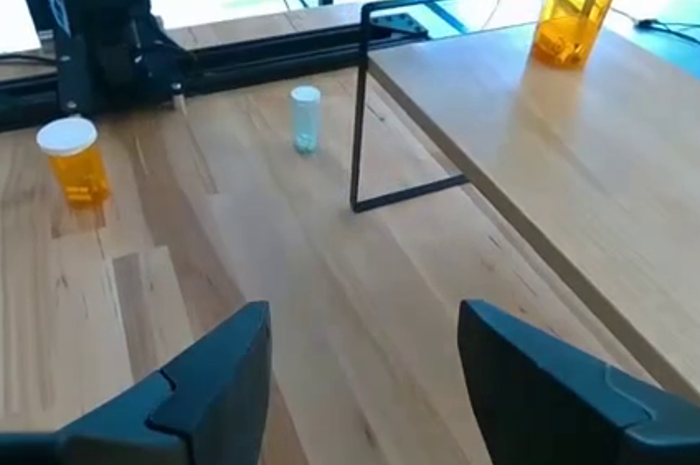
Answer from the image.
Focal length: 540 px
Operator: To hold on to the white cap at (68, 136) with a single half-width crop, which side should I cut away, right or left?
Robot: Right
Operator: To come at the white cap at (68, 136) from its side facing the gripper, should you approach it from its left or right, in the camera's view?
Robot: Right
